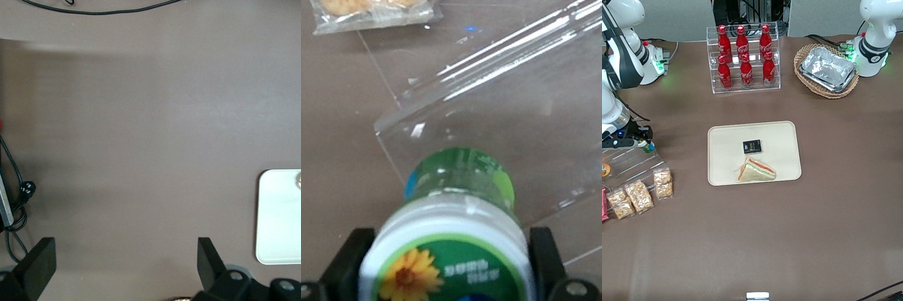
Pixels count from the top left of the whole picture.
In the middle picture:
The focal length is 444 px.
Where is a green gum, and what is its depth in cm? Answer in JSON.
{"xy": [444, 276], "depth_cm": 12.4}
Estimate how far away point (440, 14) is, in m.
0.285
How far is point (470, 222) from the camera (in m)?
0.123
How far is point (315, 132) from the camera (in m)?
0.297
